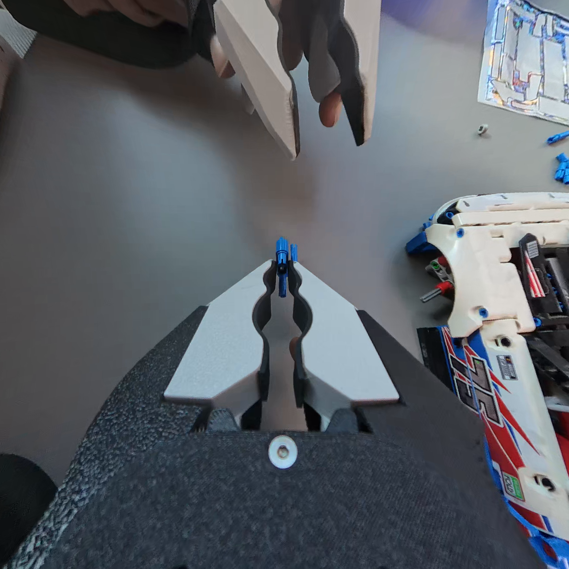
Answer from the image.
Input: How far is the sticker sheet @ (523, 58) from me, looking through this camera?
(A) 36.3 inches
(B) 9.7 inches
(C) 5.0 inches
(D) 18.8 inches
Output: B
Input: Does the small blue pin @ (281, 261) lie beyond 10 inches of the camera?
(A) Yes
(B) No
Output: B
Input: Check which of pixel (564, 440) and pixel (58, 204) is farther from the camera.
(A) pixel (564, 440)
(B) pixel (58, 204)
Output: B
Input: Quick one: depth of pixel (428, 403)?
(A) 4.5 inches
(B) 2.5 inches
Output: B
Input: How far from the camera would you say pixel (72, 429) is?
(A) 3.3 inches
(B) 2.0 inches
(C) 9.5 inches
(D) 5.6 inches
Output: D
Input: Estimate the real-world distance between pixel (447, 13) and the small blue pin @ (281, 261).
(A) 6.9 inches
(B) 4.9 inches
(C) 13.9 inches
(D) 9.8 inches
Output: C
